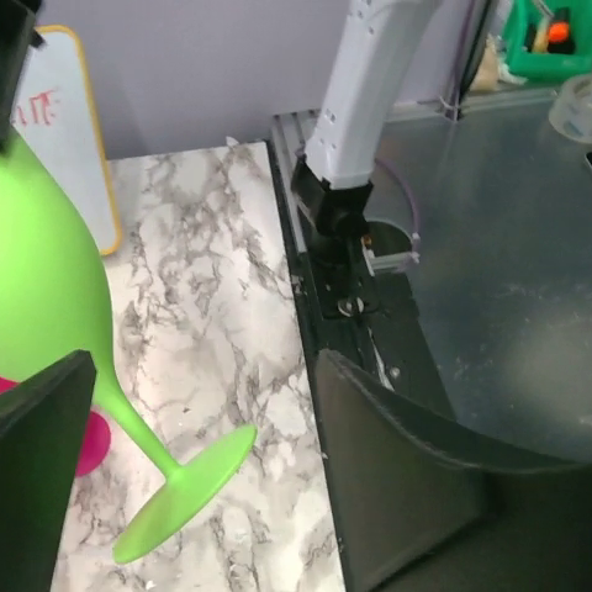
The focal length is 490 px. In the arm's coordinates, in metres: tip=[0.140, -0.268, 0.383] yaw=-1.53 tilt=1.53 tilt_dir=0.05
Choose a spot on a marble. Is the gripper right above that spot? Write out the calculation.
Marble: pixel (211, 363)
Going straight down, the gripper lands at: (266, 566)
Error right in the picture ≈ -0.054 m
Error up in the picture ≈ 0.213 m
Picture right, in the arm's axes = (cos(yaw), sin(yaw)) = (cos(-1.53), sin(-1.53)) = (0.041, -0.999)
Picture up, in the arm's axes = (-sin(yaw), cos(yaw)) = (0.999, 0.041)
Move = error right * picture right + error up * picture up = -0.054 * (0.041, -0.999) + 0.213 * (0.999, 0.041) = (0.211, 0.063) m
Goal = tip + move = (0.140, -0.268) + (0.211, 0.063) = (0.351, -0.205) m
Distance to move = sqrt(0.211^2 + 0.063^2) = 0.220 m
Lined up (within 0.02 m)? 0.220 >= 0.02, so no
